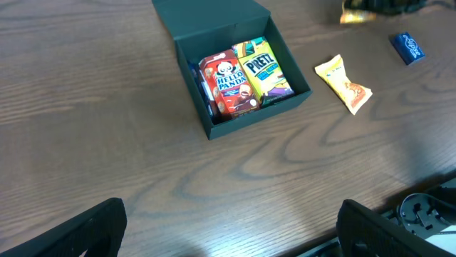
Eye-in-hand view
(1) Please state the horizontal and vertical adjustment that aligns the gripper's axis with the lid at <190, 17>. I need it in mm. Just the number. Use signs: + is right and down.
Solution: [-77, -69]
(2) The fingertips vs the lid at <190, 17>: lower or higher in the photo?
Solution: lower
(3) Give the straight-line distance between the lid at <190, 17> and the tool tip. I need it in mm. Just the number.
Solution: 442
